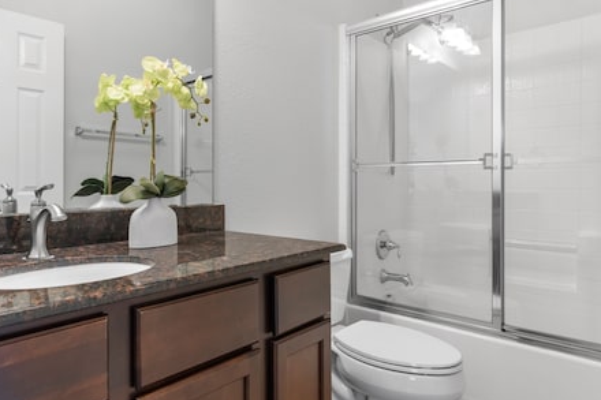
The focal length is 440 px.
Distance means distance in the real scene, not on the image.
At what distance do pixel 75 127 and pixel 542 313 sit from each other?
2.27 m

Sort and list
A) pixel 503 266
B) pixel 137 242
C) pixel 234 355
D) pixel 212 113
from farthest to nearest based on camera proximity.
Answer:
1. pixel 503 266
2. pixel 212 113
3. pixel 137 242
4. pixel 234 355

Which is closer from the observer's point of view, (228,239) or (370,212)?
(228,239)

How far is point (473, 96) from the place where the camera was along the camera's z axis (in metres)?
2.40

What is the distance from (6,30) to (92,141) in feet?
1.13

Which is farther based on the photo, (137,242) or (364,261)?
(364,261)

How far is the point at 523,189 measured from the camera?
2.33m

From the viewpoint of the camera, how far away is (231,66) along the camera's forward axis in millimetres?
1669

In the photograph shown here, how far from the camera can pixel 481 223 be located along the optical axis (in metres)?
2.37

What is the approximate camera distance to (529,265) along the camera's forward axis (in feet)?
8.02

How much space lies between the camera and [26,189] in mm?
1066

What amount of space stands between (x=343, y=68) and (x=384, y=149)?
0.48 metres

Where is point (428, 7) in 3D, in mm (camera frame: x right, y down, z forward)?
(586, -897, 2104)

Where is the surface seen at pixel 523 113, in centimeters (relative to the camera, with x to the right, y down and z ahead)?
(112, -44, 237)

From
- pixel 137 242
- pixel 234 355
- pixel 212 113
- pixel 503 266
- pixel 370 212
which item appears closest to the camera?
pixel 234 355

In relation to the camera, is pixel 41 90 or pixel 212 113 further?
pixel 212 113

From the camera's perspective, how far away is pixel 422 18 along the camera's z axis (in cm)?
219

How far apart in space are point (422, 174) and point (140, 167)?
1.61 metres

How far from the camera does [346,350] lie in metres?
1.64

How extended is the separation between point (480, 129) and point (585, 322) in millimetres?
1039

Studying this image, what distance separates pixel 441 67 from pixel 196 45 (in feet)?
4.82

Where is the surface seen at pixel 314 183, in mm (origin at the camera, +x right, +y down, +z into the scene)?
(62, -81, 2140)

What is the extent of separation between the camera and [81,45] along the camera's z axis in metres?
1.18
